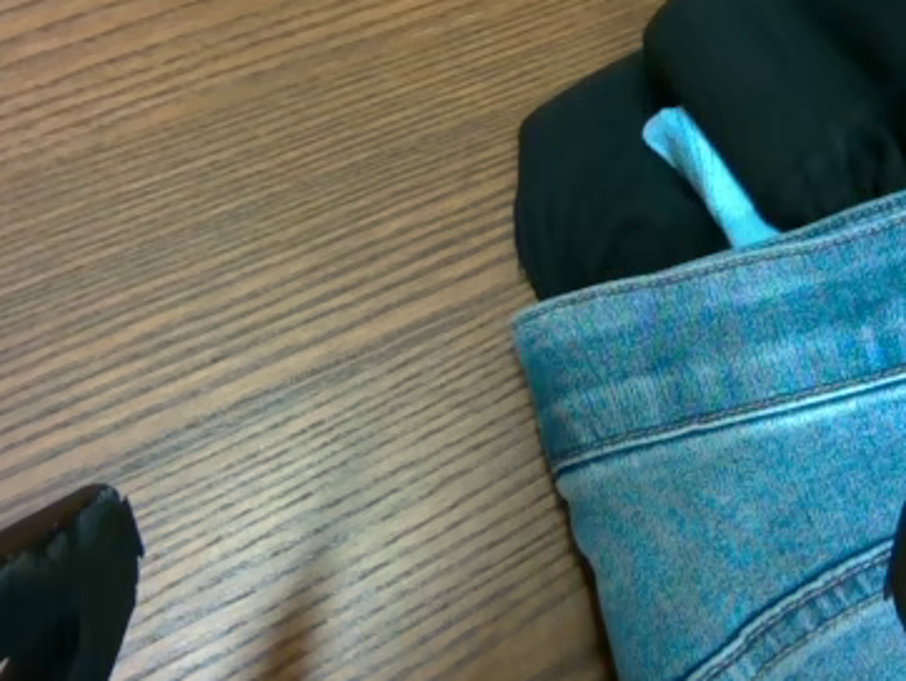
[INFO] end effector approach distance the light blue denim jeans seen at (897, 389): 3.0 in
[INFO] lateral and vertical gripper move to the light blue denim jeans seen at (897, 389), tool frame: 3.3 in to the right / 1.3 in down
